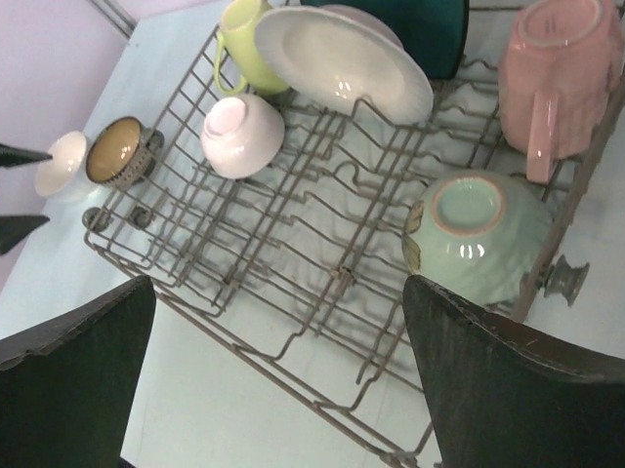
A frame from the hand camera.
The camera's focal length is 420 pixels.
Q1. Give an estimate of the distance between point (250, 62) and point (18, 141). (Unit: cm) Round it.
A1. 50 cm.

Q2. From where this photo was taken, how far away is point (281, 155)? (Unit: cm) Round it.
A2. 52 cm.

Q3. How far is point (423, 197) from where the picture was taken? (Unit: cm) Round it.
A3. 36 cm.

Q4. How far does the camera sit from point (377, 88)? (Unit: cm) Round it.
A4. 43 cm.

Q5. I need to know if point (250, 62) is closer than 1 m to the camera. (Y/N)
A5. Y.

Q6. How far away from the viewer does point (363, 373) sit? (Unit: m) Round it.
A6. 0.37 m.

